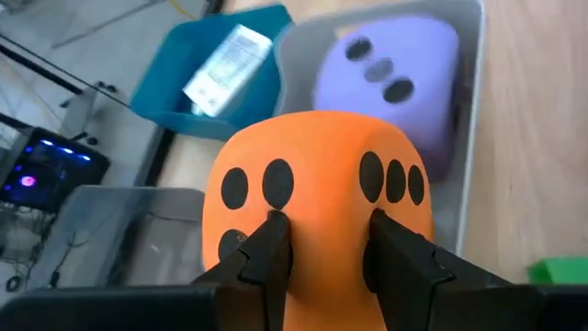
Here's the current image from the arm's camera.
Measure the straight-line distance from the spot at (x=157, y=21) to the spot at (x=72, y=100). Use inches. That's roughly 41.5 inches.
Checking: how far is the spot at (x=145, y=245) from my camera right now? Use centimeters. Looks like 33.3 centimeters.
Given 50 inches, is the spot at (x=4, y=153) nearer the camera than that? No.
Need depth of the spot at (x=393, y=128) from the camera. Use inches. Somewhere near 4.4 inches.
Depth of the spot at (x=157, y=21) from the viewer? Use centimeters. 277.1 centimeters, roughly.
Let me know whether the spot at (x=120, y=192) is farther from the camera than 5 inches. Yes.
